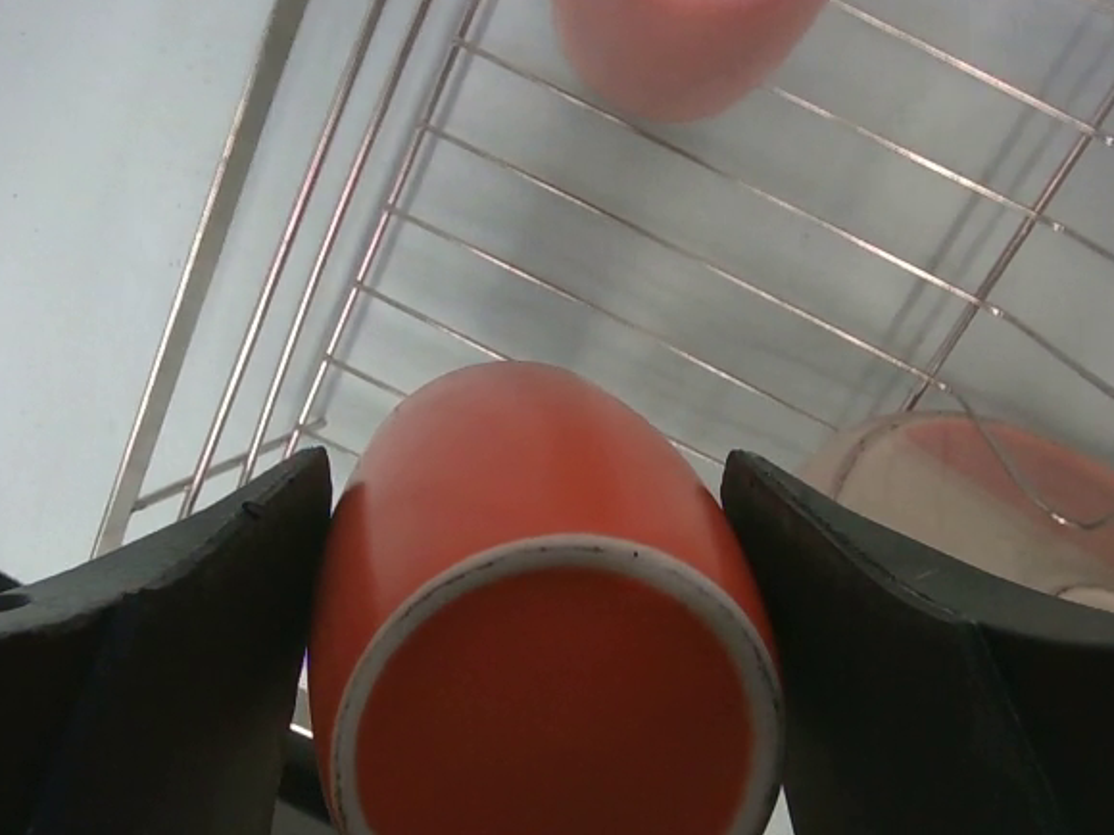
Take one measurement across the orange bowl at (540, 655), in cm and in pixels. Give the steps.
Actual size ≈ 6.1 cm
Edges: (317, 600), (759, 600)
Size in the image = 759 - 317 = 442 px
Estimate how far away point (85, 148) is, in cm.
29.0
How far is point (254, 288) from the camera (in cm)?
29.8
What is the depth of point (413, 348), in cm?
29.7
